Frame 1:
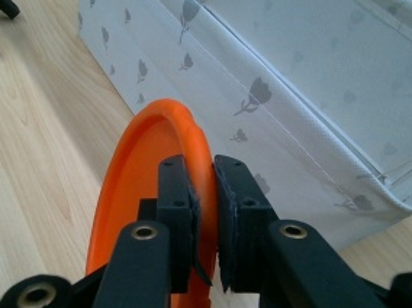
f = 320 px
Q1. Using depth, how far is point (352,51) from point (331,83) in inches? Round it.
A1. 2in

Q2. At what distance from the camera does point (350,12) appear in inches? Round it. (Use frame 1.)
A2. 17in

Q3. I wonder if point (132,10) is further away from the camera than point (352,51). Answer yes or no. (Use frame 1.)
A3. no

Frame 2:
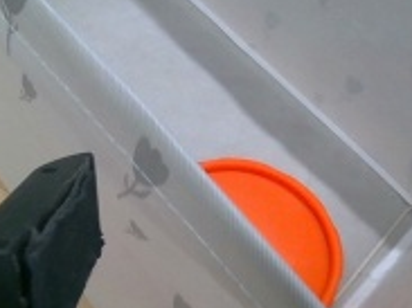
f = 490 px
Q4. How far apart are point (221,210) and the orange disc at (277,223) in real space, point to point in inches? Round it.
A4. 9in

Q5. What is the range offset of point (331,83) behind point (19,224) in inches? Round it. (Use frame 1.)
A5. 8in

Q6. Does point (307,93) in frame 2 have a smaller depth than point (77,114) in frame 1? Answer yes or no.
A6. no

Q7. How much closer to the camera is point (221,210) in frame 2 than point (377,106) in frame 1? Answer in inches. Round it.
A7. 12in

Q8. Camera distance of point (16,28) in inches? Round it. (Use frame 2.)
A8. 8in

